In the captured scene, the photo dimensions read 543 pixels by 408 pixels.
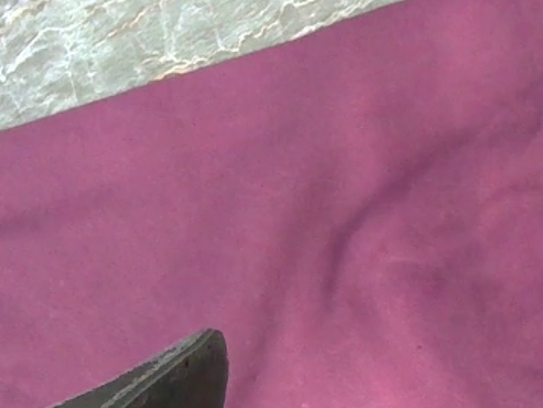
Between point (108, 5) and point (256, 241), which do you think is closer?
point (256, 241)

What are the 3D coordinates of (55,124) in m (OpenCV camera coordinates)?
(-0.078, -0.029, 0.275)

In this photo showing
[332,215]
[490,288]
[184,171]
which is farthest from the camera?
[184,171]

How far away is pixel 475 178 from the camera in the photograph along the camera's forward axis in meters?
0.218

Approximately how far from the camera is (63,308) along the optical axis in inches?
10.71

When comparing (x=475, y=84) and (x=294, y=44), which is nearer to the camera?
(x=475, y=84)

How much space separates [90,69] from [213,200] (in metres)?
0.069

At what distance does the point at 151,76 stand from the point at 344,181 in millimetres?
83

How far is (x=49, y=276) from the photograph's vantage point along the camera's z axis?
0.274 m

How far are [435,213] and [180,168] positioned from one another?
0.096 m

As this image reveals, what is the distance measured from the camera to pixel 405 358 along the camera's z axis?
22.5 centimetres

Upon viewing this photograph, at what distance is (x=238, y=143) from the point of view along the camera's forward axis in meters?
0.249

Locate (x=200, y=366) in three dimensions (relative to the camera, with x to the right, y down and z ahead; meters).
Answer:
(-0.014, 0.032, 0.135)

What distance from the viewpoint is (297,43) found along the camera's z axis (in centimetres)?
24.1

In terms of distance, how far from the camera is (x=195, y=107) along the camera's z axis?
255 mm

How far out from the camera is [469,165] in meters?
0.219

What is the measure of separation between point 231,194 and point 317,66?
0.181 feet

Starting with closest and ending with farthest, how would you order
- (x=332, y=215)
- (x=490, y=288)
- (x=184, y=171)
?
(x=490, y=288) → (x=332, y=215) → (x=184, y=171)

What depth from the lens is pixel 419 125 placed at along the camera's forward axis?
8.87 inches

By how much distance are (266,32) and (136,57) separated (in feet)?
0.167

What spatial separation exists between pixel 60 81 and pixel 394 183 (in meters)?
0.134

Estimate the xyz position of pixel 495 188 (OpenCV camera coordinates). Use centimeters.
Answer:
(7.6, -0.6, 21.5)

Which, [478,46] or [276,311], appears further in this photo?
[276,311]
